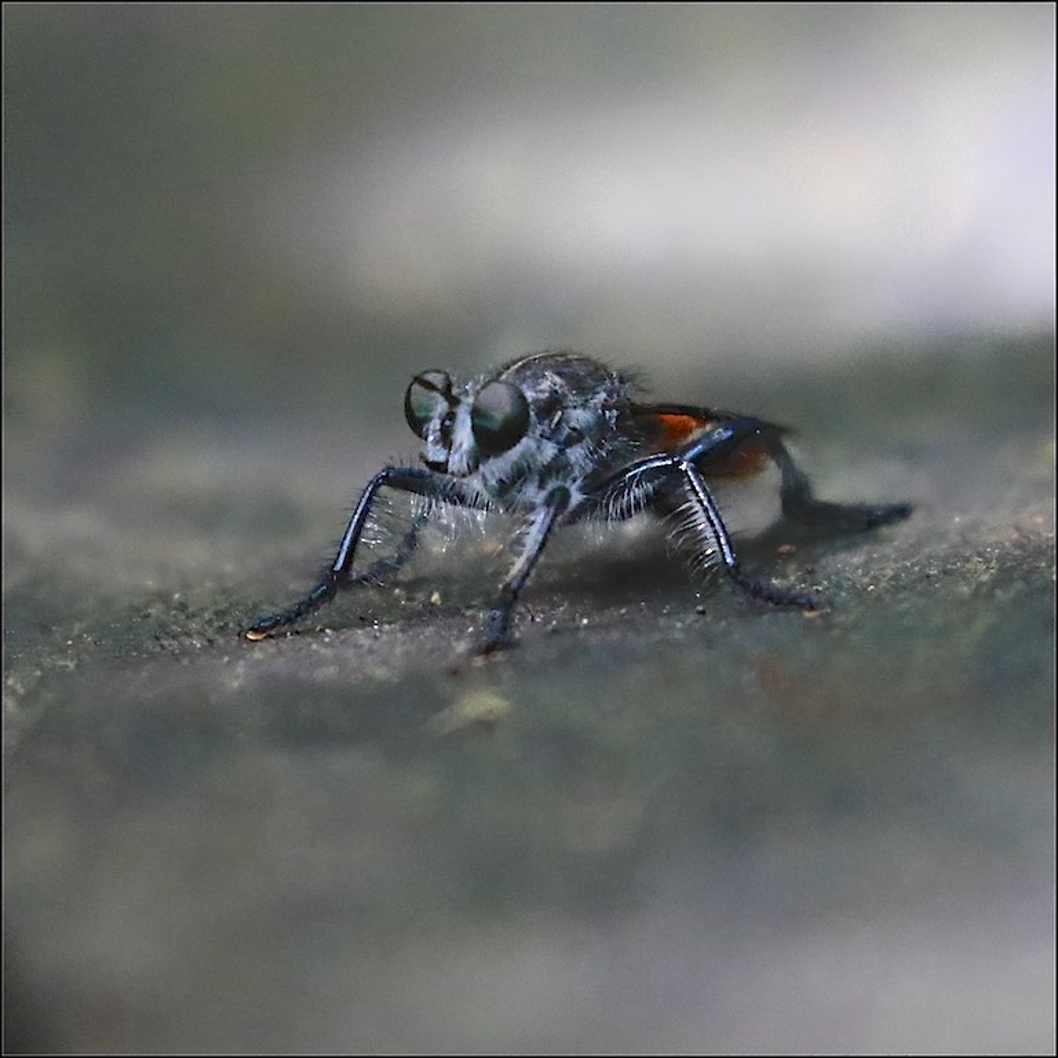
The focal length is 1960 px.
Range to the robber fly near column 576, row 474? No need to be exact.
~2 in
